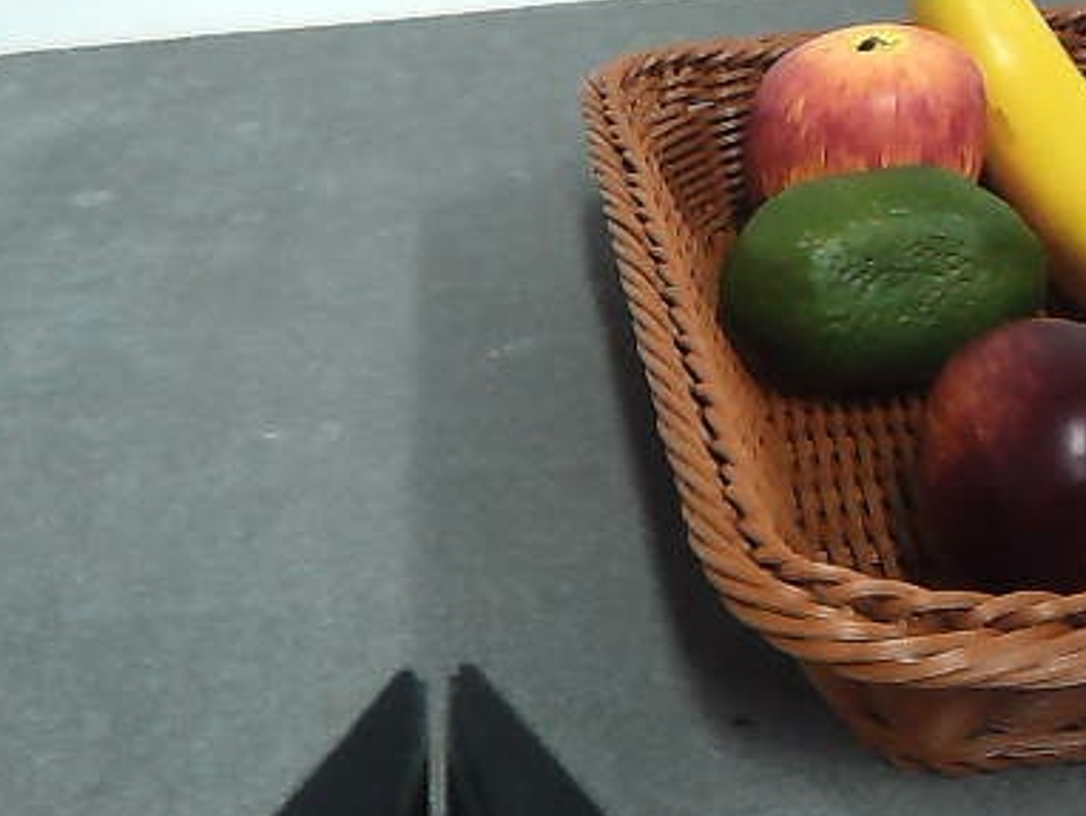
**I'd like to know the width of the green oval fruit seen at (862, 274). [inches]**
2.2 in wide.

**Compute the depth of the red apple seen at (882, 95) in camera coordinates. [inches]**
It's 14.2 in away.

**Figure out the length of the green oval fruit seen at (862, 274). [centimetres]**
8.0 cm or so.

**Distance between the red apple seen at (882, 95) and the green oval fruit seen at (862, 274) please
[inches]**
About 2.9 in apart.

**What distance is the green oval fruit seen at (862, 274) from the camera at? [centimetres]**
31.4 cm from the camera.

